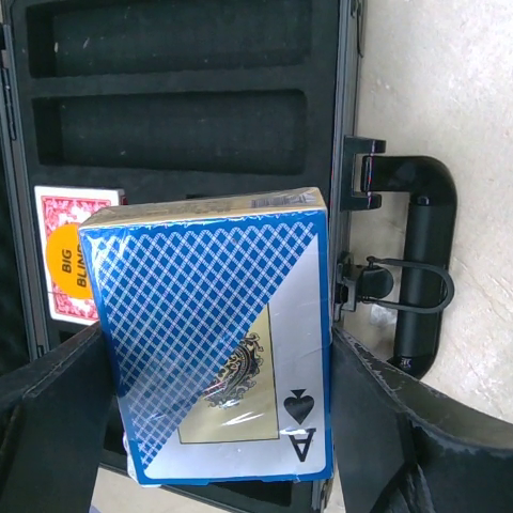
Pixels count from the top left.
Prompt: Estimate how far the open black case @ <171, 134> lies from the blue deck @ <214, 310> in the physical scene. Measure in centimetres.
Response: 17.9 centimetres

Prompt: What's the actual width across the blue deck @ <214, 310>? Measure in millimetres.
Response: 61 millimetres

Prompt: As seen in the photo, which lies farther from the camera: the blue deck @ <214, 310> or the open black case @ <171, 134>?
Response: the open black case

